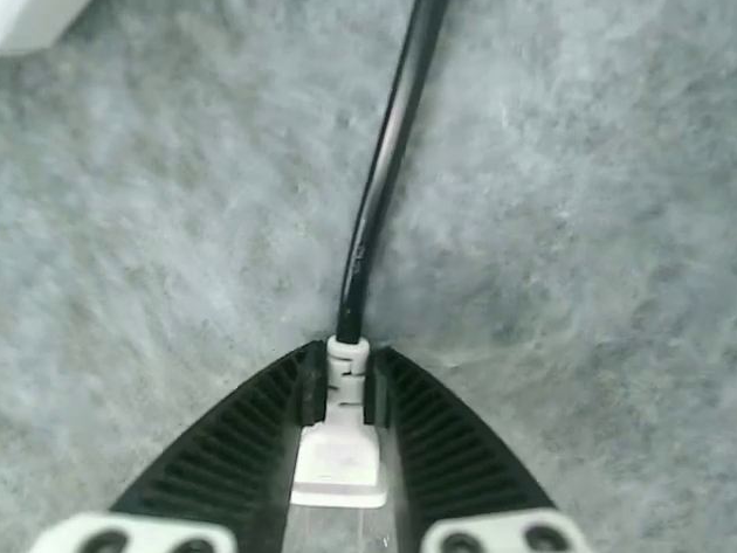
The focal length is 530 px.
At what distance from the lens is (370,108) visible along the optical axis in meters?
0.10

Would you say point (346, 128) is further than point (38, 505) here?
No

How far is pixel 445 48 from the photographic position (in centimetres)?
9.7

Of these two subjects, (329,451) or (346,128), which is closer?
(346,128)

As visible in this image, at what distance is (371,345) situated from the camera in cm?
12.4

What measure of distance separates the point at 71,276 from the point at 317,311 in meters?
0.06

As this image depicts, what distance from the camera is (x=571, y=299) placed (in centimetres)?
12.0

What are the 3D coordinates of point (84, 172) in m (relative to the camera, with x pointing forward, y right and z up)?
(0.108, -0.058, 0.021)

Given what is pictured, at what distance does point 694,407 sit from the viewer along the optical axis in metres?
0.13

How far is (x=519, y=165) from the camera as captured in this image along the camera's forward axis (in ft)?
0.35

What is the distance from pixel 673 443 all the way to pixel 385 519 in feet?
0.26

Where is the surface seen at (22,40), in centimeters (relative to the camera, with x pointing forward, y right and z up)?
(9.2, -6.0, 4.1)

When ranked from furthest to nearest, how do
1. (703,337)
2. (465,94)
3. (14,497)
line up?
1. (14,497)
2. (703,337)
3. (465,94)

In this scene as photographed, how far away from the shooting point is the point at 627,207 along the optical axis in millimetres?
111

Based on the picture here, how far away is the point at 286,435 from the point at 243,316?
0.03m

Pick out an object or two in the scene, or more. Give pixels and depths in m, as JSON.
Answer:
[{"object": "white plug", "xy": [336, 457], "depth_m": 0.131}]

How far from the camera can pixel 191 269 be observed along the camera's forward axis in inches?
4.61

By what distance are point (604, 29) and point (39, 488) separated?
17.5cm
